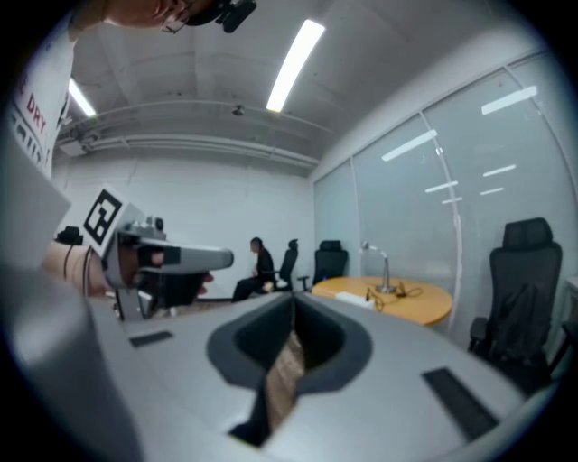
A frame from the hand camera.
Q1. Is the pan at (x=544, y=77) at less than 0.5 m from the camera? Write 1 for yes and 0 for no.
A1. not visible

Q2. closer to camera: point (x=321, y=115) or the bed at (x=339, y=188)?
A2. no bed in view

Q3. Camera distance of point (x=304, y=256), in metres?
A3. 2.78 m

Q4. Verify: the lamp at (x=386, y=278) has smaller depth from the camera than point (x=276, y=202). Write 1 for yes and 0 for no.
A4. 1

